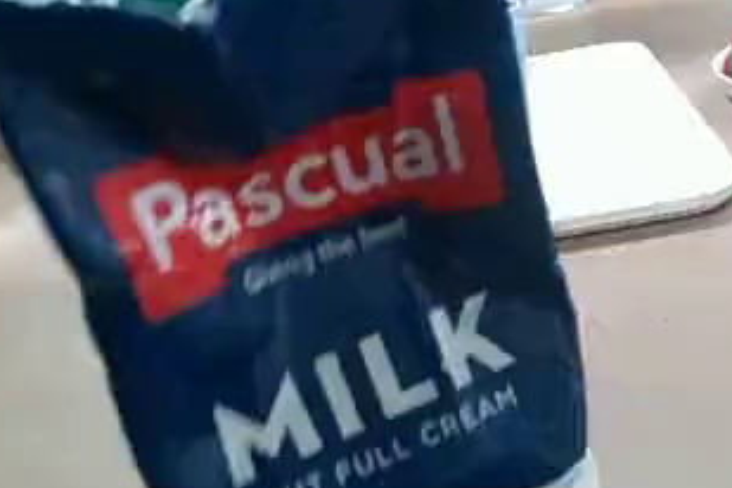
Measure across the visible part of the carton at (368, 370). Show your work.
Real span ≈ 6.7 cm
Opposite edges: (126, 432), (576, 318)
Span in pixels = √((576 − 126)² + (432 − 318)²) = 464 px
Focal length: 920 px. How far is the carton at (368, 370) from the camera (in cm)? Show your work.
Depth = focal length × real span / span in pixels = 920 × 6.7 / 464 = 13.3 cm
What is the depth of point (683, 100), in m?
0.63
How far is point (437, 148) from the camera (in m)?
0.12
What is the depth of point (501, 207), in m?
0.13
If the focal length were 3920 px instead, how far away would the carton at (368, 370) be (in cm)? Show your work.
Depth = focal length × real span / span in pixels = 3920 × 6.7 / 464 = 56.6 cm
